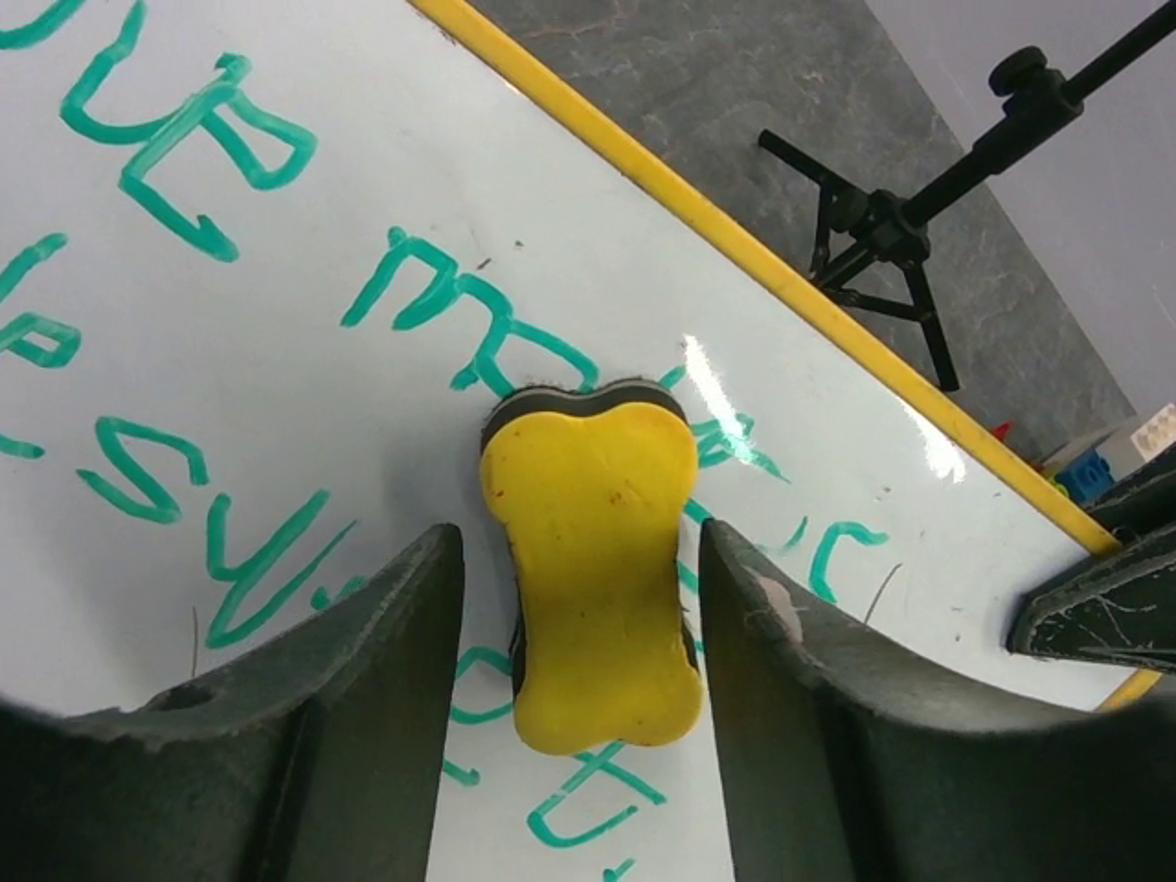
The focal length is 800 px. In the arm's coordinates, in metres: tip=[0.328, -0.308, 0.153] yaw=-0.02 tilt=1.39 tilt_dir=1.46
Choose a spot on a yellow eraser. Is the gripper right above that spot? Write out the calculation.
Yellow eraser: at (585, 451)
Where the gripper would land: (579, 543)
Error right in the picture ≈ -0.008 m
Error up in the picture ≈ 0.009 m
Picture right, in the arm's axes = (cos(yaw), sin(yaw)) = (cos(-0.02), sin(-0.02)) = (1.000, -0.020)
Picture up, in the arm's axes = (-sin(yaw), cos(yaw)) = (0.020, 1.000)
Move = error right × picture right + error up × picture up = -0.008 × (1.000, -0.020) + 0.009 × (0.020, 1.000) = (-0.008, 0.009) m
Goal = tip + move = (0.328, -0.308) + (-0.008, 0.009) = (0.320, -0.299) m
Distance to move = √((-0.008)² + 0.009²) = 0.012 m
Lined up (within 0.02 m)? 0.012 < 0.02, so yes
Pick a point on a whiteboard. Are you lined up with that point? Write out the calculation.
Whiteboard: at (206, 237)
Where the gripper would land: (579, 543)
Error right in the picture ≈ -0.075 m
Error up in the picture ≈ 0.057 m
Picture right, in the arm's axes = (cos(yaw), sin(yaw)) = (cos(-0.02), sin(-0.02)) = (1.000, -0.020)
Picture up, in the arm's axes = (-sin(yaw), cos(yaw)) = (0.020, 1.000)
Move = error right × picture right + error up × picture up = -0.075 × (1.000, -0.020) + 0.057 × (0.020, 1.000) = (-0.074, 0.059) m
Goal = tip + move = (0.328, -0.308) + (-0.074, 0.059) = (0.254, -0.249) m
Distance to move = √((-0.074)² + 0.059²) = 0.095 m
Lined up (within 0.02 m)? 0.095 ≥ 0.02, so no
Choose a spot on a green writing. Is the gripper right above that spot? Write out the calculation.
Green writing: at (157, 509)
Where the gripper would land: (579, 543)
Error right in the picture ≈ -0.073 m
Error up in the picture ≈ 0.014 m
Picture right, in the arm's axes = (cos(yaw), sin(yaw)) = (cos(-0.02), sin(-0.02)) = (1.000, -0.020)
Picture up, in the arm's axes = (-sin(yaw), cos(yaw)) = (0.020, 1.000)
Move = error right × picture right + error up × picture up = -0.073 × (1.000, -0.020) + 0.014 × (0.020, 1.000) = (-0.073, 0.015) m
Goal = tip + move = (0.328, -0.308) + (-0.073, 0.015) = (0.255, -0.293) m
Distance to move = √((-0.073)² + 0.015²) = 0.075 m
Lined up (within 0.02 m)? 0.075 ≥ 0.02, so no
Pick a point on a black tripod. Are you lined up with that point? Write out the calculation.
Black tripod: at (882, 219)
Where the gripper would land: (579, 543)
Error right in the picture ≈ 0.195 m
Error up in the picture ≈ 0.218 m
Picture right, in the arm's axes = (cos(yaw), sin(yaw)) = (cos(-0.02), sin(-0.02)) = (1.000, -0.020)
Picture up, in the arm's axes = (-sin(yaw), cos(yaw)) = (0.020, 1.000)
Move = error right × picture right + error up × picture up = 0.195 × (1.000, -0.020) + 0.218 × (0.020, 1.000) = (0.199, 0.214) m
Goal = tip + move = (0.328, -0.308) + (0.199, 0.214) = (0.527, -0.094) m
Distance to move = √(0.199² + 0.214²) = 0.292 m
Lined up (within 0.02 m)? 0.292 ≥ 0.02, so no
